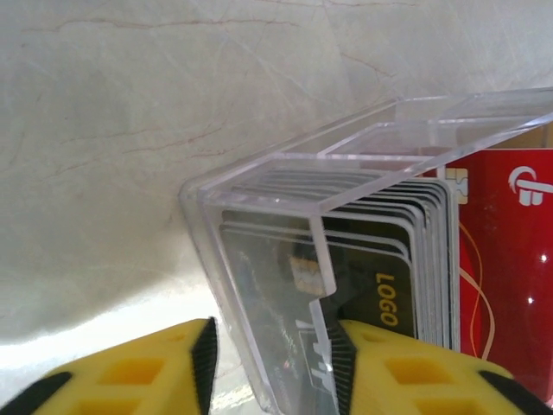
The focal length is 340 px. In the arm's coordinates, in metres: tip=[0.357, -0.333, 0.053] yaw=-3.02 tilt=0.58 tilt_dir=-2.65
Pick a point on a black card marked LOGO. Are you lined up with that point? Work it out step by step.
Black card marked LOGO: at (384, 294)
Where the gripper would land: (249, 312)
Error right in the image ≈ 0.015 m
Error up in the image ≈ 0.018 m
Image right, in the arm's axes = (cos(yaw), sin(yaw)) = (cos(-3.02), sin(-3.02)) = (-0.993, -0.121)
Image up, in the arm's axes = (-sin(yaw), cos(yaw)) = (0.121, -0.993)
Move = error right × image right + error up × image up = 0.015 × (-0.993, -0.121) + 0.018 × (0.121, -0.993) = (-0.013, -0.020) m
Target = tip + move = (0.357, -0.333) + (-0.013, -0.020) = (0.344, -0.353) m
Length of the move = √((-0.013)² + (-0.020)²) = 0.024 m
Lined up (within 0.02 m)? 0.024 ≥ 0.02, so no
